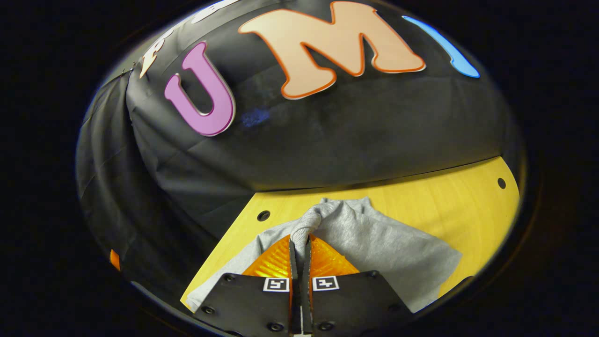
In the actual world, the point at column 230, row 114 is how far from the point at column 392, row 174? ~479 mm
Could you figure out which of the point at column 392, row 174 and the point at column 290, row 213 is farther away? the point at column 290, row 213
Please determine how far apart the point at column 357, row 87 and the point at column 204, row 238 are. ~1006 mm
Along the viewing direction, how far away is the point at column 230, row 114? ~341 mm
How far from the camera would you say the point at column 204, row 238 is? ~656 mm
